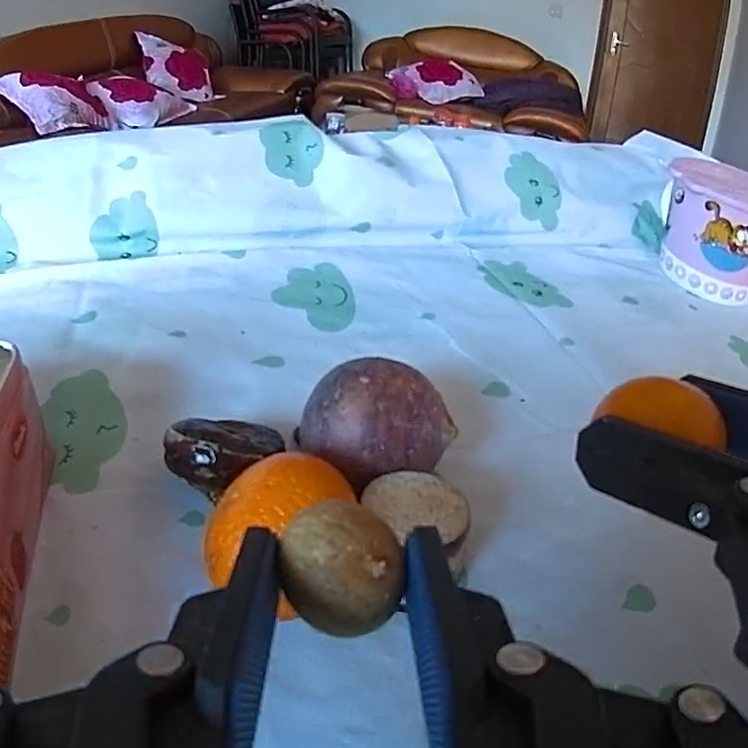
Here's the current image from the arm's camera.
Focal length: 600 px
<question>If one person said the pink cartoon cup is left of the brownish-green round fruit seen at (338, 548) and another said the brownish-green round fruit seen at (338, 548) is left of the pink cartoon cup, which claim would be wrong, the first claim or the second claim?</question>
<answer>the first claim</answer>
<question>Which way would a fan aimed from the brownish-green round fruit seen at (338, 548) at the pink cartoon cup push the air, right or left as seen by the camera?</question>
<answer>right</answer>
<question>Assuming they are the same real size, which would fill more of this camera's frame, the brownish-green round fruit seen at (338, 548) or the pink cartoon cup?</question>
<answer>the brownish-green round fruit</answer>
